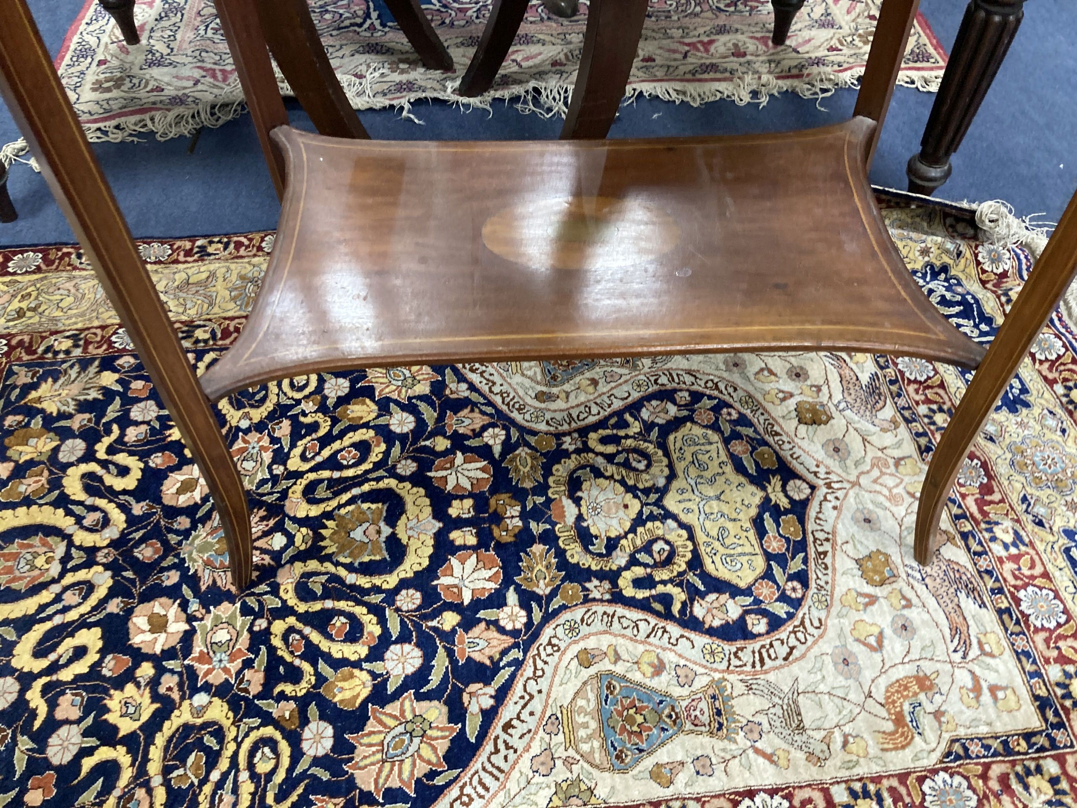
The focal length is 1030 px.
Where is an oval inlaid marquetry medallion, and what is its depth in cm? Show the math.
Position in the image: (582, 233)
Opposite edges: (483, 235), (679, 231)
Apparent size = sqrt((679 - 483)**2 + (235 - 231)**2) = 196 px
Physical size ~ 15.0 cm
Distance = focal length * physical size / apparent size = 1030 * 15.0 / 196 = 78.8 cm
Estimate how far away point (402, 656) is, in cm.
80.7
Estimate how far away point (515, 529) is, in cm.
87.8
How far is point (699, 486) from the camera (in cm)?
90.5
